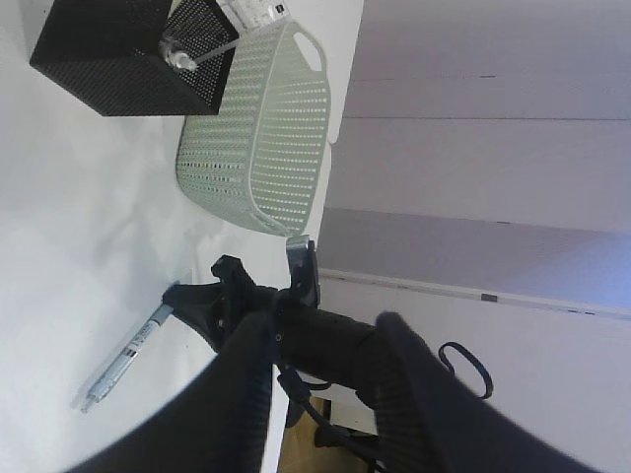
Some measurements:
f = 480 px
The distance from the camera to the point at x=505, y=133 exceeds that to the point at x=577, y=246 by 0.26 m.
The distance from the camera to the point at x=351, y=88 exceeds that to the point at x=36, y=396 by 1.49 m.
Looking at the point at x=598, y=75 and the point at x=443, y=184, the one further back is the point at x=443, y=184.
